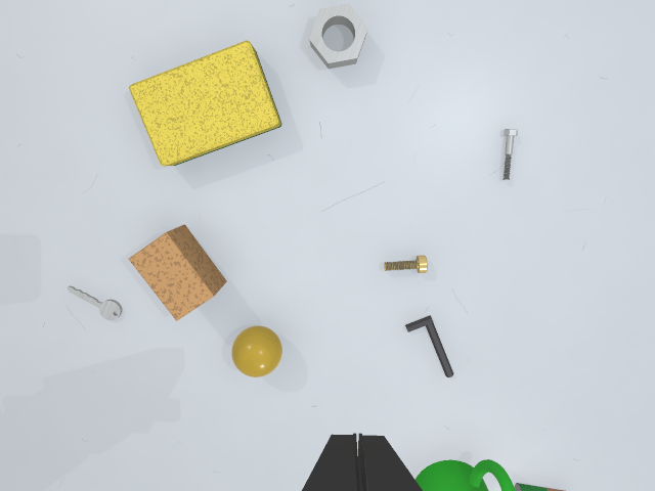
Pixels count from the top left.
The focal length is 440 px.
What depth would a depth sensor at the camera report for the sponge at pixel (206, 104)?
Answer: 33.0 centimetres from the camera.
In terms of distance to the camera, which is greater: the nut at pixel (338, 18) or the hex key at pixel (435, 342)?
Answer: The hex key is the farther one.
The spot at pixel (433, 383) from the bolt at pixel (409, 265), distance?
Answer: roughly 11.7 centimetres
